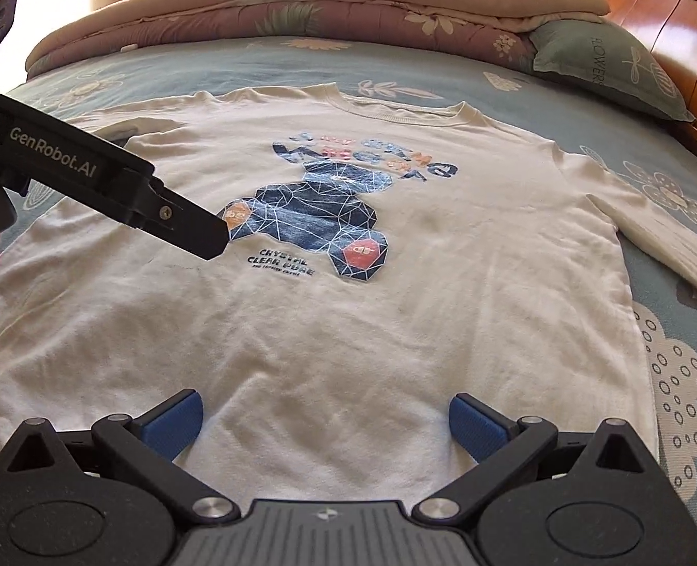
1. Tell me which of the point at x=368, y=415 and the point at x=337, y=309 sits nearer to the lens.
It's the point at x=368, y=415.
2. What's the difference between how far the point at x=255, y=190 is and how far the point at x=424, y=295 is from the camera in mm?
Close to 55mm.
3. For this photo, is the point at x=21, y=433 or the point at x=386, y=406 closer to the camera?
Should be the point at x=21, y=433.
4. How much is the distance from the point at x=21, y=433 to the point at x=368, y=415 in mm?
That's roughly 119mm.
